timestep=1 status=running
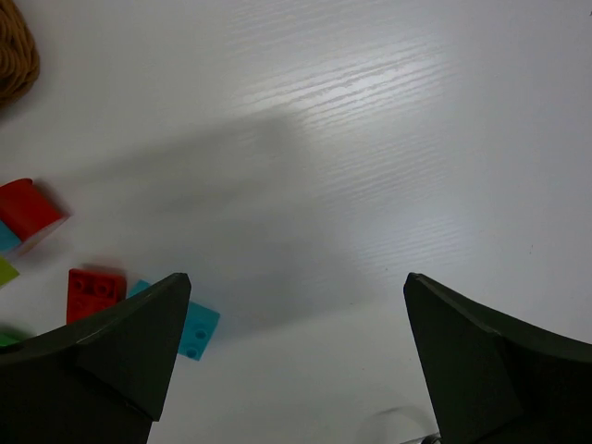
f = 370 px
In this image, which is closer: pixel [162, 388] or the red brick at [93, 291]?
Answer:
pixel [162, 388]
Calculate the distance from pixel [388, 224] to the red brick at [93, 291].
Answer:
20.8cm
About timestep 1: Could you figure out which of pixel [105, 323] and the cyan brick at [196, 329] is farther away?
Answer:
the cyan brick at [196, 329]
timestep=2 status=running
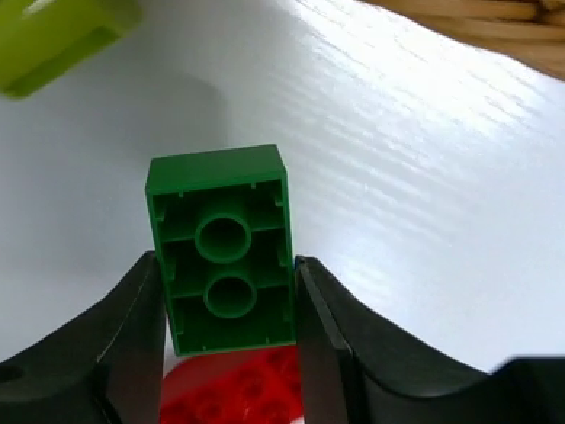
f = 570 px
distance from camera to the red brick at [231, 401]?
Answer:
19.5cm
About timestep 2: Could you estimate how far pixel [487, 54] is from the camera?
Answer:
17.1cm
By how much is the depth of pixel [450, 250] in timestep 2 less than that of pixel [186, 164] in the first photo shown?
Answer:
4.3cm
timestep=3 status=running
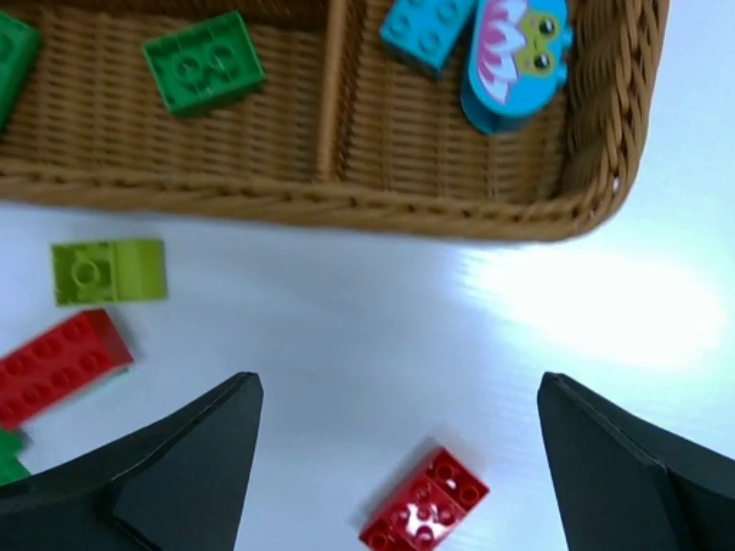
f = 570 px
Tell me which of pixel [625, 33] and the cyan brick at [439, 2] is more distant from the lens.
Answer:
the cyan brick at [439, 2]
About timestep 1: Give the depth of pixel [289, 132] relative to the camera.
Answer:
24.1cm
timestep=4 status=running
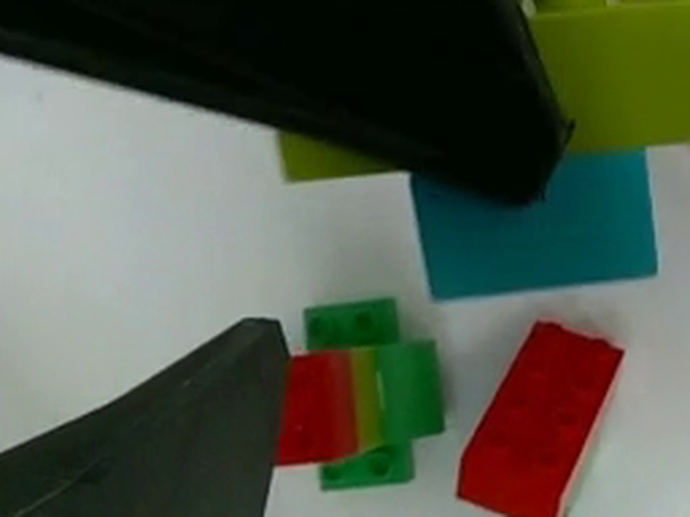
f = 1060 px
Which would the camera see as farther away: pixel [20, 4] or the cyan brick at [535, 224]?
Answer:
the cyan brick at [535, 224]
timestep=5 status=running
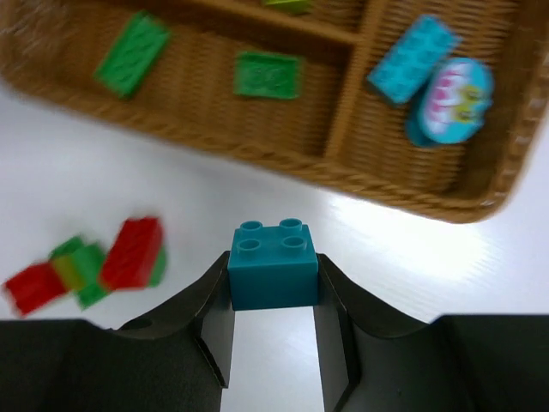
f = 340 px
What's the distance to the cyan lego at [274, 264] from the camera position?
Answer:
12.0cm
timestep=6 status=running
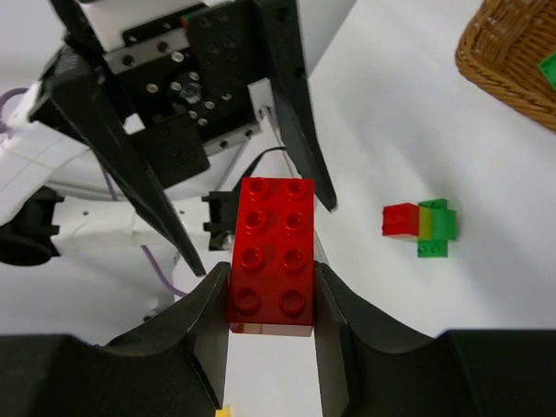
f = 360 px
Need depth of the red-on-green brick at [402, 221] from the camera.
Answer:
35.6cm
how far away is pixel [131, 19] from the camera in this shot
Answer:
18.7cm
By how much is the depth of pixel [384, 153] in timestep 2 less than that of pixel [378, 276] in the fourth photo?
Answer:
19.7cm
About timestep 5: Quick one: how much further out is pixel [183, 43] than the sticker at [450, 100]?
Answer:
5.1cm
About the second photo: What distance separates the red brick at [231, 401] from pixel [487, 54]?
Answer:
13.7cm
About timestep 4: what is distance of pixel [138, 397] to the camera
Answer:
12.0cm
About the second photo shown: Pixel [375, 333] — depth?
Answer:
9.4cm
